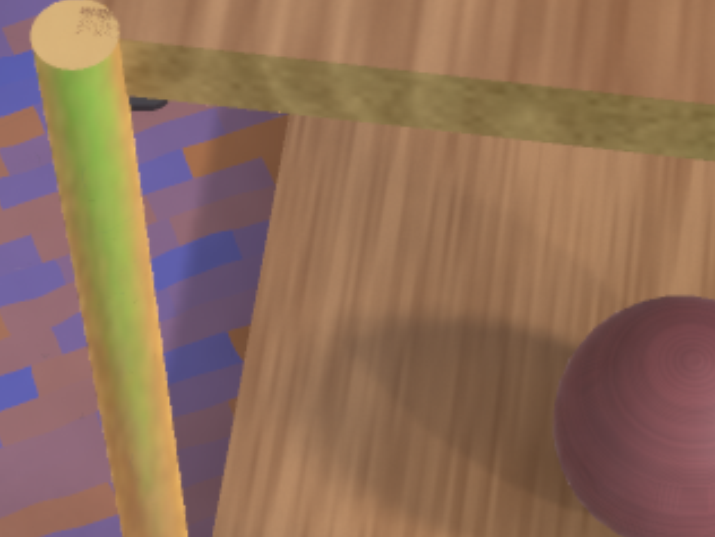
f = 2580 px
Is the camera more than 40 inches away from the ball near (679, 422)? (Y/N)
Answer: N.
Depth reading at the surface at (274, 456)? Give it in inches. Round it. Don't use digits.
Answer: Twenty-eight inches.
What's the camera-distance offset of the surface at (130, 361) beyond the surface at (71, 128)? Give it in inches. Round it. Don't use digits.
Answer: Three inches.
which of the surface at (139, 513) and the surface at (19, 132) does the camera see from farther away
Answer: The surface at (19, 132).
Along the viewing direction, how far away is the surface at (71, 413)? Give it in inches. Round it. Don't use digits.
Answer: Twenty-nine inches.
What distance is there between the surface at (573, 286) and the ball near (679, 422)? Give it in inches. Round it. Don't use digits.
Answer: Four inches.
